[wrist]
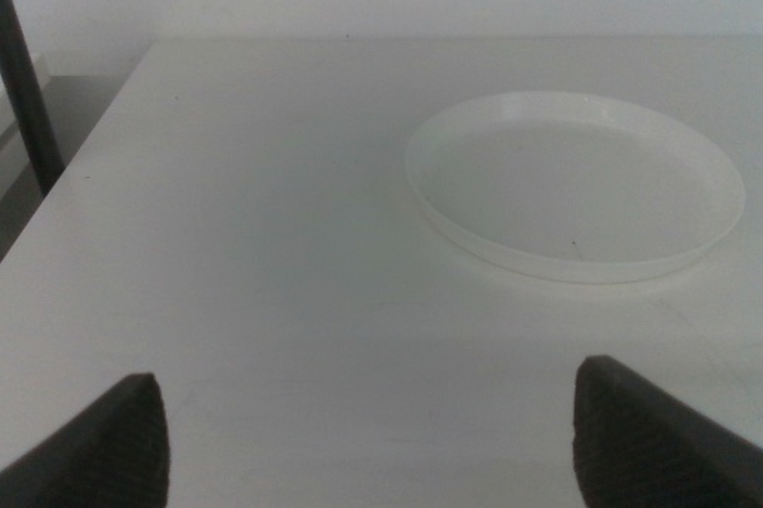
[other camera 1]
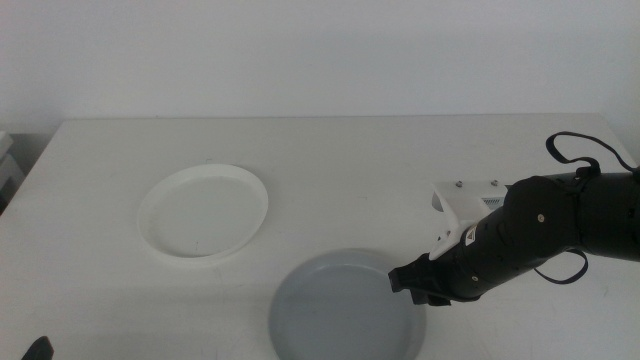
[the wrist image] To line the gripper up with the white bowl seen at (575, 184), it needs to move 12.7 centimeters to the right.
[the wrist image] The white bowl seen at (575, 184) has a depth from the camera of 39.8 centimeters.
